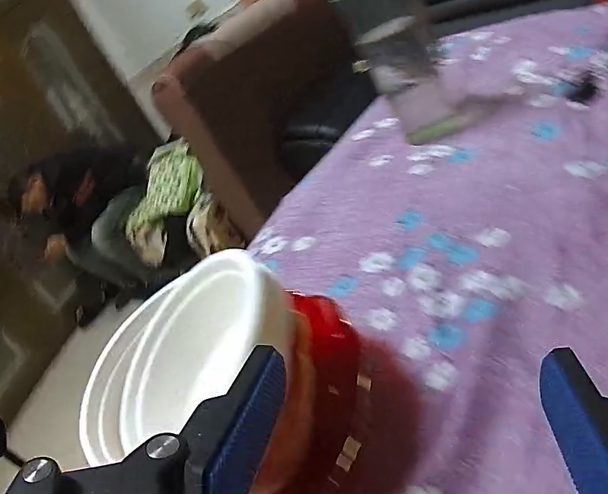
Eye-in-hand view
- What's the camera's distance to the spot at (285, 340)? (in centimetres) Answer in JSON.
- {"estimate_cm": 21}
- Which one is deeper in the image, the spot at (479, 19) or the spot at (226, 0)? Answer in JSON.
- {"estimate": "spot at (226, 0)"}
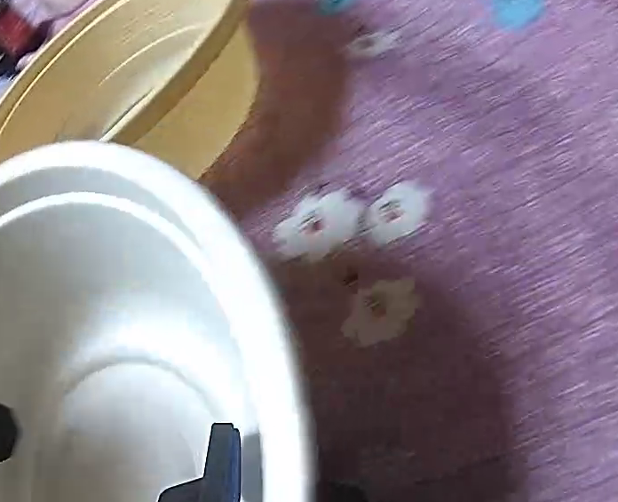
- What's the camera's distance to the spot at (423, 319)? (in centimetres) Answer in JSON.
- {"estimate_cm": 13}
- Which one is deeper in the image, the spot at (159, 166) or the spot at (383, 205)? Answer in JSON.
- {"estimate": "spot at (383, 205)"}
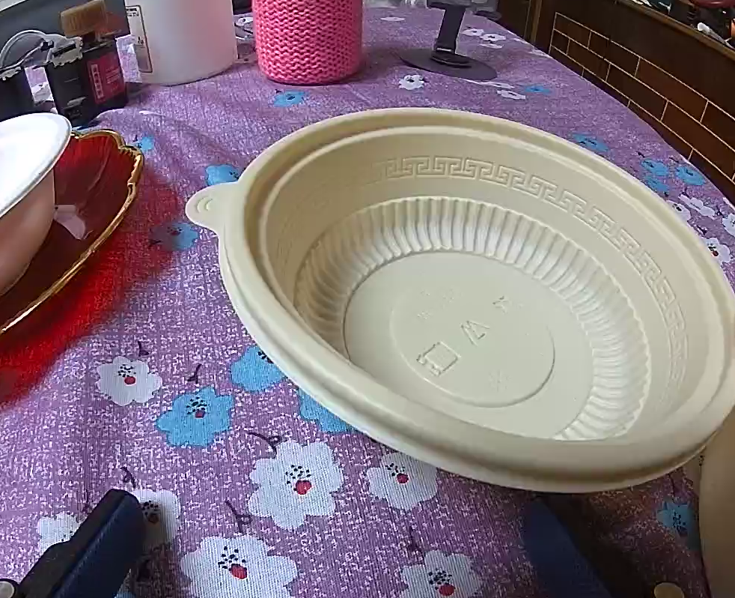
- What's the camera's distance to the spot at (212, 426)? (in centimetres) Answer in JSON.
- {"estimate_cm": 12}
- Which one is deeper in the image, the spot at (597, 445) or the spot at (676, 336)? Answer in JSON.
- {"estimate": "spot at (676, 336)"}
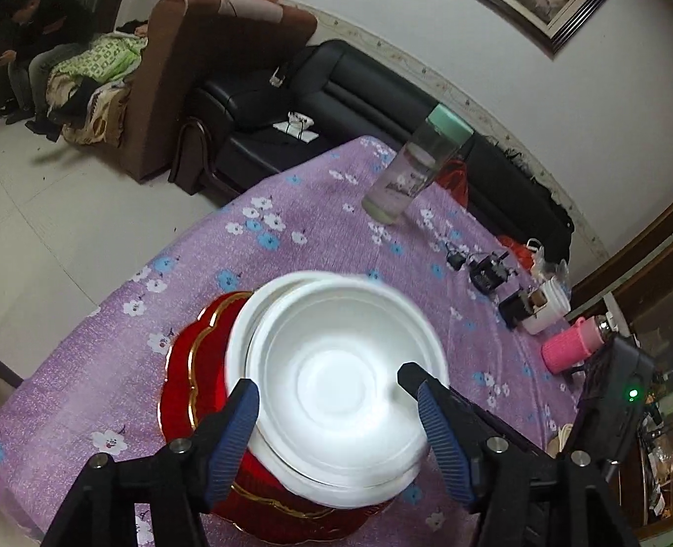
- What's the camera's distance to the spot at (455, 254)? (in centimetres) Answer in JSON.
- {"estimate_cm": 53}
- Which one is deeper in the image, the spot at (496, 413) or the spot at (137, 215)? Answer in JSON.
- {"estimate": "spot at (137, 215)"}
